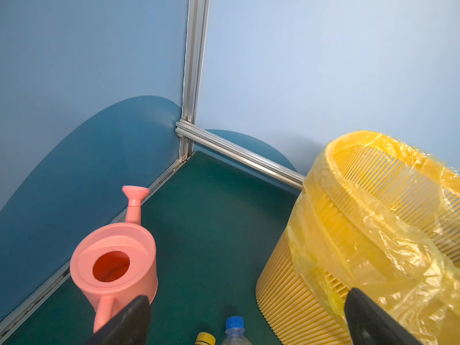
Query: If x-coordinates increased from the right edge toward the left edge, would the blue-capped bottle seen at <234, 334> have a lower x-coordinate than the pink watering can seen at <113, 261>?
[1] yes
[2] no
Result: 1
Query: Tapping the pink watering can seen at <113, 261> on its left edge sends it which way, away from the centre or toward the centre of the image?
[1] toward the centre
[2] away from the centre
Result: 1
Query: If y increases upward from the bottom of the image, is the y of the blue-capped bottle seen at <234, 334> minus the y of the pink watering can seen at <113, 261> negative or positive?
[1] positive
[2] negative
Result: 2
